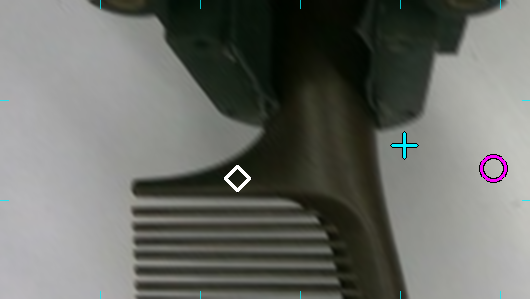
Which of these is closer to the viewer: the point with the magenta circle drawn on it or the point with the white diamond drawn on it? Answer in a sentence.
Comparing the point with the magenta circle drawn on it with the point with the white diamond drawn on it, the nearer to the camera is the point with the white diamond drawn on it.
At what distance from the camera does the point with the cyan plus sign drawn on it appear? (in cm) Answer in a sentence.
The scene depth at the point with the cyan plus sign drawn on it is 14.7cm.
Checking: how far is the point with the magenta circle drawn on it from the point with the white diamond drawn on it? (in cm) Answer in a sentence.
The direct distance between the point with the magenta circle drawn on it and the point with the white diamond drawn on it works out to 9.1cm.
